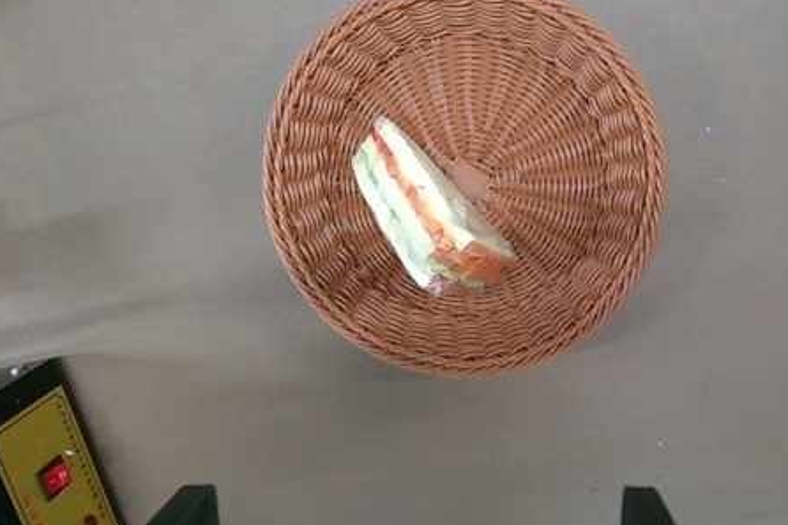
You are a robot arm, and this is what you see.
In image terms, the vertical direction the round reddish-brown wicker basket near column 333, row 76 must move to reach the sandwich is down.
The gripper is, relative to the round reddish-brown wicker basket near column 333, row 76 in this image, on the right.
